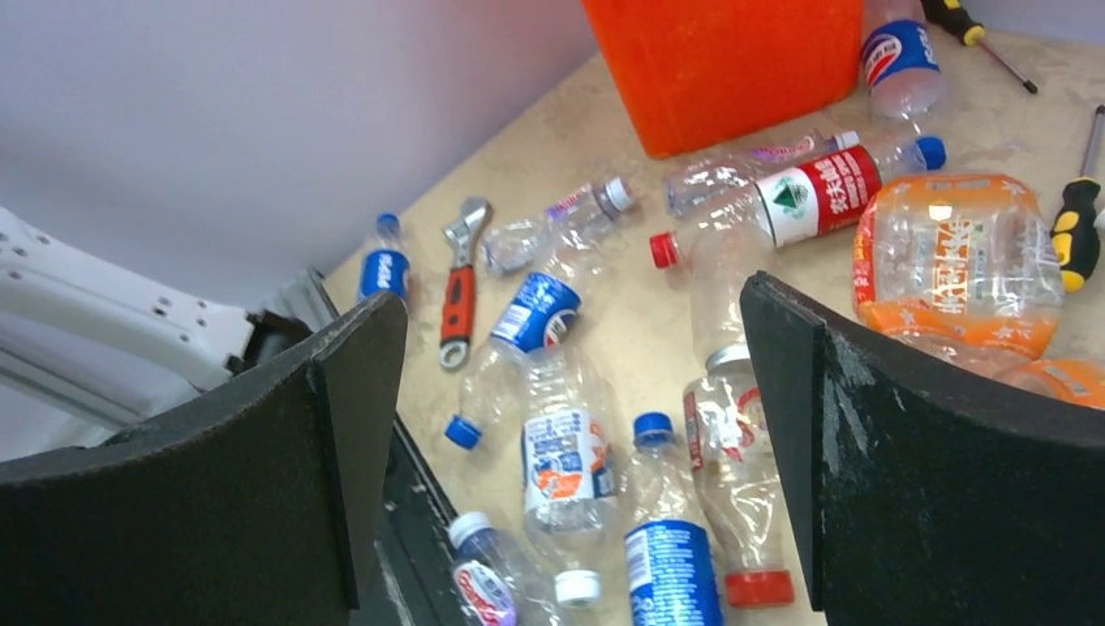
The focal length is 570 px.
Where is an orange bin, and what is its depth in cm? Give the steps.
Pixel: (726, 65)
Endpoints: (614, 78), (856, 78)
Apparent size = 856 - 614 = 242 px
Actual size ≈ 23.6 cm
Distance from the camera = focal length * actual size / apparent size = 570 * 23.6 / 242 = 55.6 cm
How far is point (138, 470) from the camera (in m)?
0.062
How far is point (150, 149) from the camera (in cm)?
63.4
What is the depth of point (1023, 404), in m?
0.058
